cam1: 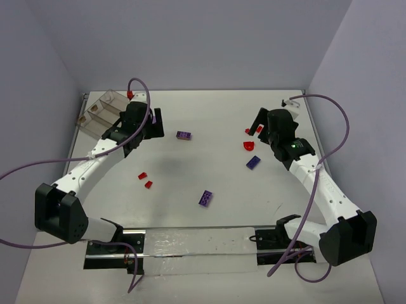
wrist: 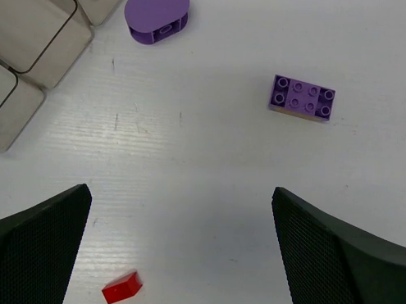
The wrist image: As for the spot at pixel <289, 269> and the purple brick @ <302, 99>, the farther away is the purple brick @ <302, 99>.
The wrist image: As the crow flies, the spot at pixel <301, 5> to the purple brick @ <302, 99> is 10.5 centimeters.
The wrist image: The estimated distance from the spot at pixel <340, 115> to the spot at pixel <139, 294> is 27.2 centimeters.
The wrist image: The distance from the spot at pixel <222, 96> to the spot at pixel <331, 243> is 25.3 centimeters.
